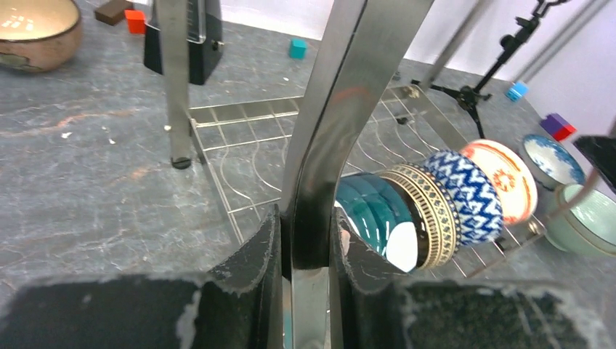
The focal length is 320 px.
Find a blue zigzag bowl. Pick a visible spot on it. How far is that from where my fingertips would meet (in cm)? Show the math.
Where the fingertips would meet: pixel (308, 215), depth ≈ 14.9 cm
Blue zigzag bowl: pixel (463, 178), depth ≈ 29.3 cm
Forward = object depth − fingertip depth = 29.3 − 14.9 = 14.4 cm
Right of the fingertips ≈ 14.3 cm
Down from the fingertips ≈ -1.6 cm
Distance = √(forward² + right² + down²) = √(14.4² + 14.3² + (-1.6)²) = 20.4 cm
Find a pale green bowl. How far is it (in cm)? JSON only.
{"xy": [580, 233], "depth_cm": 43.1}
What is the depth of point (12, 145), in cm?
33.6
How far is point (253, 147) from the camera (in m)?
0.432
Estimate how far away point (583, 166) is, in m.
0.669
